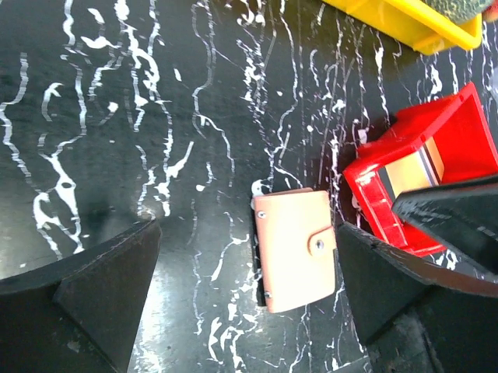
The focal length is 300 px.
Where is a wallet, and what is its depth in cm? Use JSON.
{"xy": [296, 236], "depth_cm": 27.8}
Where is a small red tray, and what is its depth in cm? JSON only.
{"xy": [462, 112], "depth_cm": 34.3}
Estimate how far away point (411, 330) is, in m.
0.081
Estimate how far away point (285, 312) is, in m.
0.291
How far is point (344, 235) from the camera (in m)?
0.137
